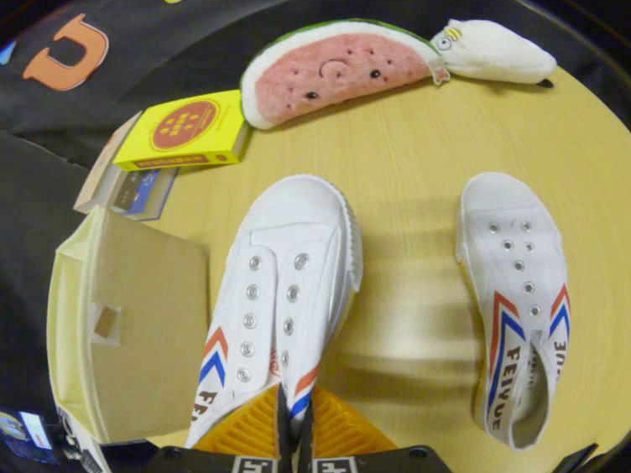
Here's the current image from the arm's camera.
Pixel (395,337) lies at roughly 8.1 inches from the camera.
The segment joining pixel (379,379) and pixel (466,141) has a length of 11.8 inches.
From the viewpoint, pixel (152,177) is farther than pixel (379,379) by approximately 9.7 inches.
